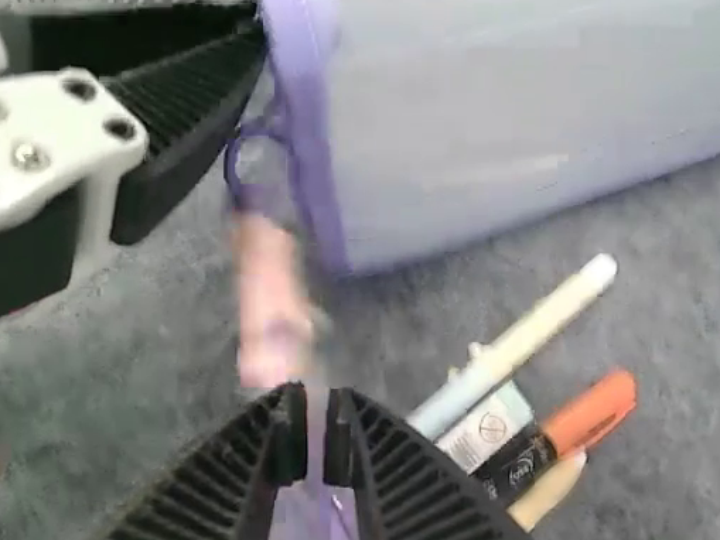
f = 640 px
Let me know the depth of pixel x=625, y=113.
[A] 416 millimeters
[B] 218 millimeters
[B] 218 millimeters
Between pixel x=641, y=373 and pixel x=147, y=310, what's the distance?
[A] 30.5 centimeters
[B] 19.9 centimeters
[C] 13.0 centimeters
[B] 19.9 centimeters
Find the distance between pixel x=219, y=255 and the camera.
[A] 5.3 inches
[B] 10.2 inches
[B] 10.2 inches
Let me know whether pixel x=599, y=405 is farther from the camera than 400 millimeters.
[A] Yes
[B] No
[B] No
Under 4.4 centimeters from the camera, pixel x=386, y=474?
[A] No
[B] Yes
[A] No
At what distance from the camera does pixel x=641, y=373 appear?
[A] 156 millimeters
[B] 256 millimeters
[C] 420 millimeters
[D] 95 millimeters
[B] 256 millimeters
